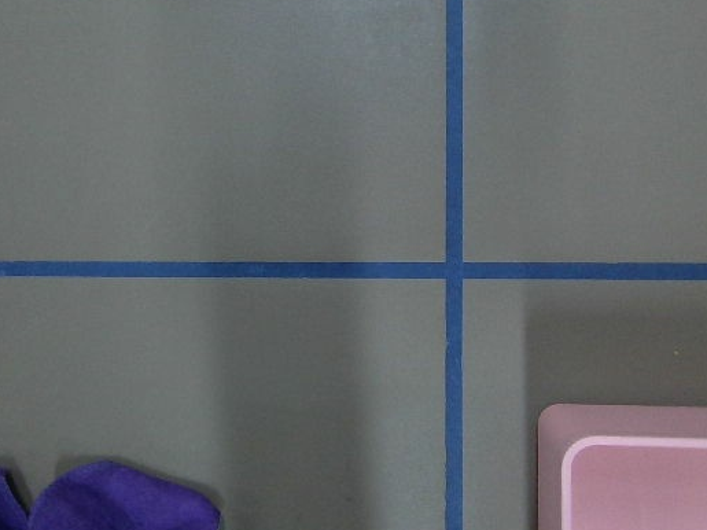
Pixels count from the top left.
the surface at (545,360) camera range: 37.9 cm.
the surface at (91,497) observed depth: 40.1 cm.
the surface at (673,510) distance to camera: 36.6 cm.
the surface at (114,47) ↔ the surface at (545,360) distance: 33.3 cm.
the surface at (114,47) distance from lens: 40.2 cm.
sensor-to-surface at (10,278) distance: 41.2 cm.
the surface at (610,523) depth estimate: 36.9 cm.
